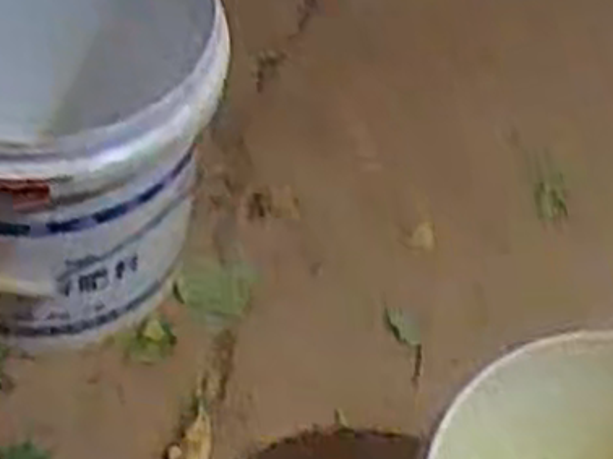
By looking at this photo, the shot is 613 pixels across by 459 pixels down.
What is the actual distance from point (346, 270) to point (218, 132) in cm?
19.2

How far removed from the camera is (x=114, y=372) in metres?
0.940

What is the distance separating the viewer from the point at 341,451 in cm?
93.4

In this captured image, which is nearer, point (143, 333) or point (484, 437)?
point (484, 437)

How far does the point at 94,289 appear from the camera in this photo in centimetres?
88.3

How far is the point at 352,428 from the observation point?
36.84 inches

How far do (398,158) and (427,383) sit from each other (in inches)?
10.99

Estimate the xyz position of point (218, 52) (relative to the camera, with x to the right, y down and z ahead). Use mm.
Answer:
(-59, -118, 841)

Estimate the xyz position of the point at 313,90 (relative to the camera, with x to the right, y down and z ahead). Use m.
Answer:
(0.007, -0.131, 1.175)

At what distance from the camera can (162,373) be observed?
37.15 inches

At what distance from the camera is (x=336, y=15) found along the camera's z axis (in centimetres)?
115.3

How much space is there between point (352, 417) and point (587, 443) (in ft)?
0.729

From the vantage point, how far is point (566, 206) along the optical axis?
1150mm

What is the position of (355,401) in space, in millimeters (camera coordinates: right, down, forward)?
(38, 131, 966)

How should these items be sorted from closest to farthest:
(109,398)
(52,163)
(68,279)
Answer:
(52,163)
(68,279)
(109,398)

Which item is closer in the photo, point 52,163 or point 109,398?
point 52,163

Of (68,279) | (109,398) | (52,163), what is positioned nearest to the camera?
(52,163)

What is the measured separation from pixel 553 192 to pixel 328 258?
21.5 centimetres

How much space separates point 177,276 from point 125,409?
0.106 m

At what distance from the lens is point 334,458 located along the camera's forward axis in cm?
93.3

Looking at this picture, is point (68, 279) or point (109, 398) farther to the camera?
point (109, 398)

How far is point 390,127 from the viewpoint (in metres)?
1.172

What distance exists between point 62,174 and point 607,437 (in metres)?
0.372
